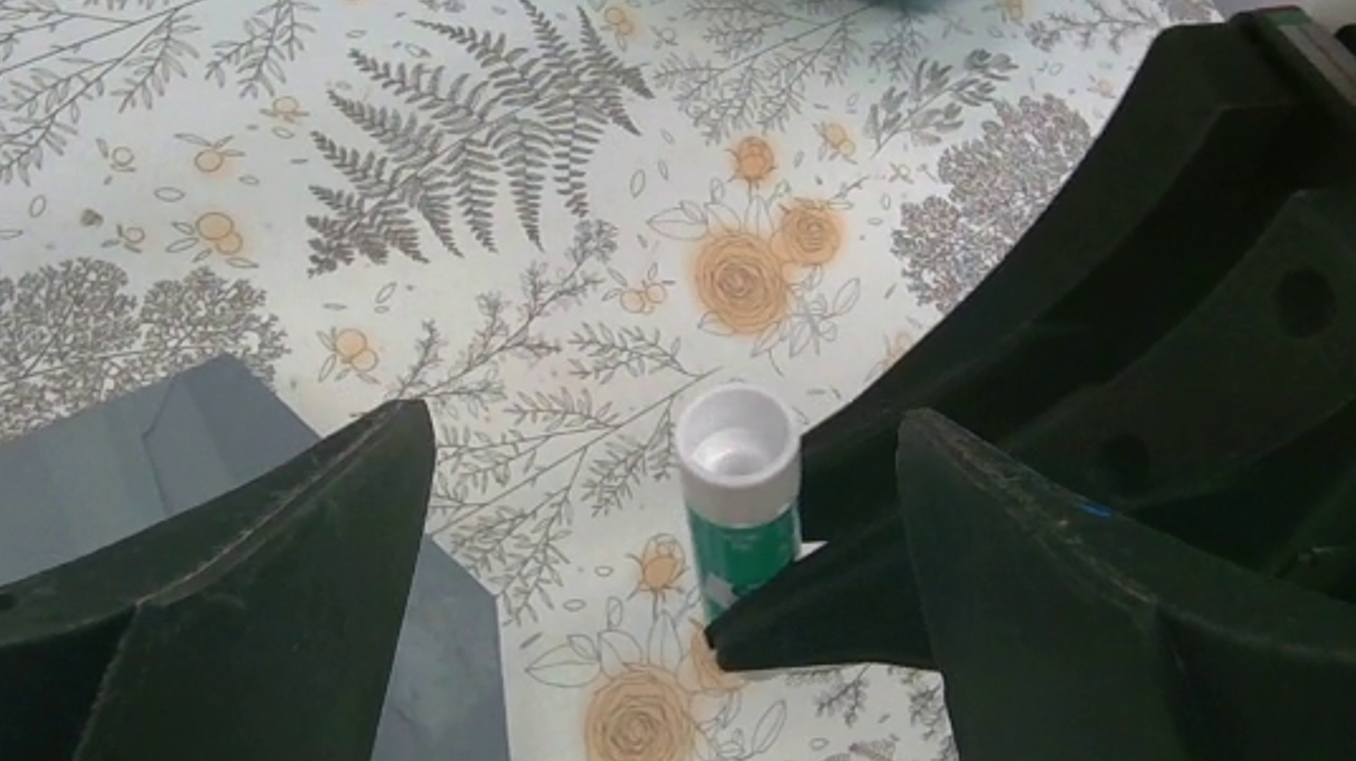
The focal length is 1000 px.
1. What width must the gripper clear to close on the small green white-topped glue tube? Tell me briefly.
Edge to edge, the small green white-topped glue tube spans 0.7 in.
